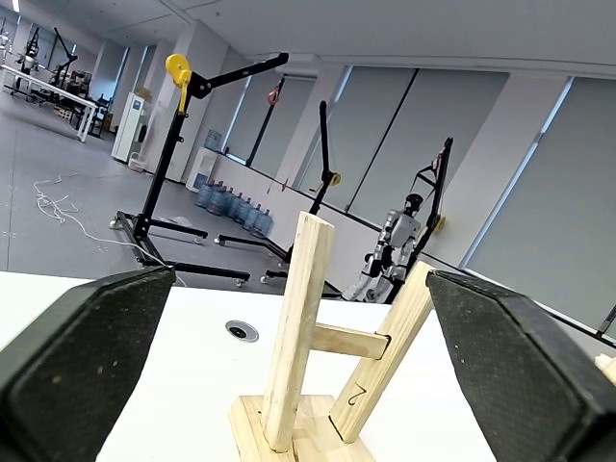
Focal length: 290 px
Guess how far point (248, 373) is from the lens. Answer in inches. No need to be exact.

About 15 in.

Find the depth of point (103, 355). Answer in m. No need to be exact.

About 0.06 m.

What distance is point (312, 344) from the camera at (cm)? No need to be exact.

About 20 cm.

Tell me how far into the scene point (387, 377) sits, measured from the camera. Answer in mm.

About 247 mm.

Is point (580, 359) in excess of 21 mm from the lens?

Yes.

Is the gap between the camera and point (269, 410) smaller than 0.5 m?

Yes.

